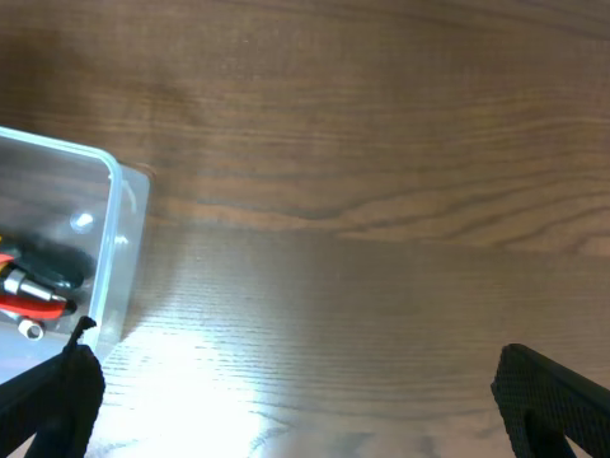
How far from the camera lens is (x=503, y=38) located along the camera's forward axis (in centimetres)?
36.4

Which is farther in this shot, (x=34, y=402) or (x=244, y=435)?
(x=244, y=435)

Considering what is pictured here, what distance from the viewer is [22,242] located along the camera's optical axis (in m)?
0.36

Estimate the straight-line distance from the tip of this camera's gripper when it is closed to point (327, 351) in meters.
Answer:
0.30

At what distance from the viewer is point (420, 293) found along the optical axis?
378 mm

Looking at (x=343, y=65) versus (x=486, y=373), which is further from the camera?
(x=486, y=373)

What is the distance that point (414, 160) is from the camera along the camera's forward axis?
36.9 centimetres

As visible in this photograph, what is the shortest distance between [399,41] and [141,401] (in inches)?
15.74

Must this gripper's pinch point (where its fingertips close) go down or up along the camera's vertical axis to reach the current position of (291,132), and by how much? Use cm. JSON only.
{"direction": "up", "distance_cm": 11.9}

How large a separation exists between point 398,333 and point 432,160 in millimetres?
160

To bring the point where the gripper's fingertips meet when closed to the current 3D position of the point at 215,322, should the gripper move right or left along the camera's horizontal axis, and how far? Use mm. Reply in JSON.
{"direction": "left", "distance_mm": 79}

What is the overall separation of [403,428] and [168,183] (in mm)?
312

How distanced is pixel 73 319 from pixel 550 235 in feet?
1.45

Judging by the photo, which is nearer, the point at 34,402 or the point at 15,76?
the point at 34,402

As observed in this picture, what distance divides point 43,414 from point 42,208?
0.35 metres

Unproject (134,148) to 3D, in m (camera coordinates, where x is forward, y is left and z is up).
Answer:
(0.360, 0.151, 0.071)

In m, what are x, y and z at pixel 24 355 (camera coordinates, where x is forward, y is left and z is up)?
(0.369, 0.257, -0.116)

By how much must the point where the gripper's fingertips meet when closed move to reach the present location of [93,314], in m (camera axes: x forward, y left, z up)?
(0.183, 0.142, -0.024)

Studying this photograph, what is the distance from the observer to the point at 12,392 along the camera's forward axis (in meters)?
0.07

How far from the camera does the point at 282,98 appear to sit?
361mm

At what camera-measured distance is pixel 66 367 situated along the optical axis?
8.0cm

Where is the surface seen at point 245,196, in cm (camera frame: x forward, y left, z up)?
(36.6, 5.3, 2.9)

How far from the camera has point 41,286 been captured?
0.34m

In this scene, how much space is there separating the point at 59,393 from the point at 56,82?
36.2cm

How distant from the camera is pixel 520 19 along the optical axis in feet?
1.19
